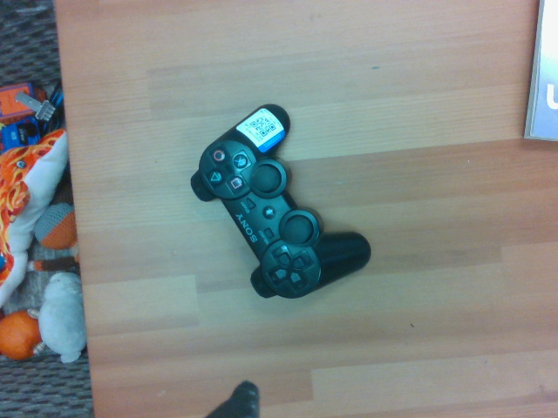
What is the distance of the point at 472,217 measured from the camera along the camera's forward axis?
17.51 inches

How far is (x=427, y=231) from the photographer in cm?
44.6

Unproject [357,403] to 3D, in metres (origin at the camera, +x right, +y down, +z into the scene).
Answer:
(0.065, 0.168, 0.447)

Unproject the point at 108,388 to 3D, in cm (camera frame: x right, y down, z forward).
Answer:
(-14.6, 15.8, 45.5)

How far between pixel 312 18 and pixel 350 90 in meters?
0.068

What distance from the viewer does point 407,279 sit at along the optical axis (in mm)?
446

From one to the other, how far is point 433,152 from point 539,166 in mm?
87

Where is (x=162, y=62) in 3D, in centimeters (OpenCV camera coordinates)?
(-10.0, -12.1, 45.3)

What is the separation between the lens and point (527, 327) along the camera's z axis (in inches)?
17.45

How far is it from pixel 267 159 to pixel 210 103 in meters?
0.080

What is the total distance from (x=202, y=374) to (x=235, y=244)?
0.114 metres

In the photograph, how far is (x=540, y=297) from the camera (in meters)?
0.443

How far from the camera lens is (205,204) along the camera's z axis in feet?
1.480

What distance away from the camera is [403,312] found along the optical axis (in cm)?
44.6

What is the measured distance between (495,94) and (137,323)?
0.358 metres

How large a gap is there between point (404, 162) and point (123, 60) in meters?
0.254

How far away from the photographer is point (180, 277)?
452mm

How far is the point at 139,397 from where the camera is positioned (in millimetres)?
454
